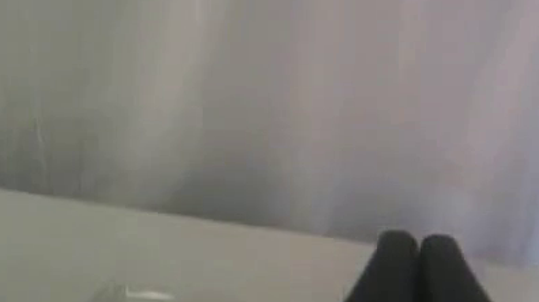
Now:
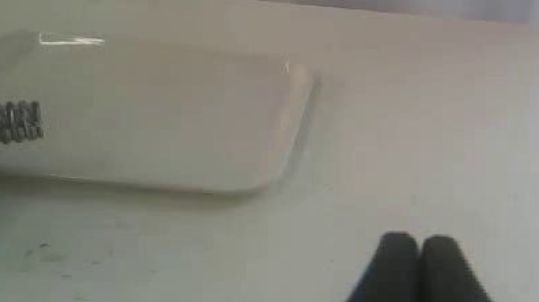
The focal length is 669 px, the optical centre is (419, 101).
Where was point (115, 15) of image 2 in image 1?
[184, 256]
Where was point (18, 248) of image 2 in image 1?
out of view
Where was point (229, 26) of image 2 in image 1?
[276, 269]
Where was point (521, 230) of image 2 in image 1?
out of view
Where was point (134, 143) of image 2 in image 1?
out of view
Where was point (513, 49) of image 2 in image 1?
[512, 298]
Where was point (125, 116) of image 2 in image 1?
out of view
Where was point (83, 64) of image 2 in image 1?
out of view
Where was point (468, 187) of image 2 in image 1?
out of view
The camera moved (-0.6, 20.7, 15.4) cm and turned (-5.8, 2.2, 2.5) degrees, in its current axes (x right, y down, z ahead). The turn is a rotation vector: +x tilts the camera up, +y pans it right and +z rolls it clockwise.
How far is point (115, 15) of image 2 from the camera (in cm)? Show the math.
In image 1: (184, 256)
Lens distortion: small
Corrected for the turn = (184, 256) rotated by (5.8, -2.2, -2.5) degrees = (165, 198)
Shift in y = 198 − 15 = 183 px
Pixels from centre = 198 − 101 = 97 px
Depth = (focal length × move down − pixels from centre × move ahead) ÷ shift = (669 × 20.7 − 97 × 15.4) ÷ 183 = (13848.3 − 1493.8) ÷ 183 = 12354.5 ÷ 183 = 67.5 cm
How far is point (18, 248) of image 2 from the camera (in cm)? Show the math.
In image 1: out of view, so can't triangulate
Depth ≈ 39.3 cm
